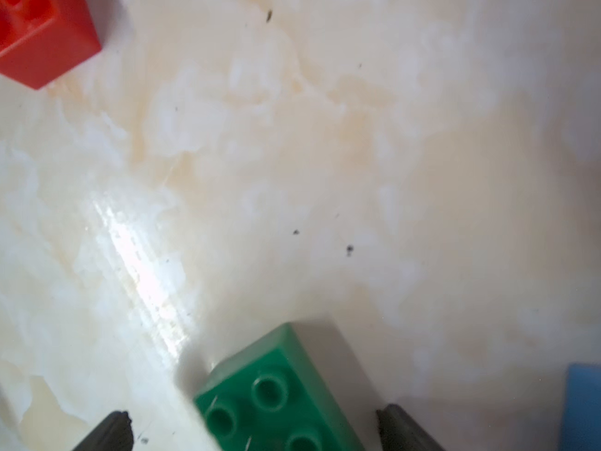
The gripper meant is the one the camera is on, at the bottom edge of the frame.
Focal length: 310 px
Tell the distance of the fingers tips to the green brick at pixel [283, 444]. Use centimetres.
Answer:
1 cm away.
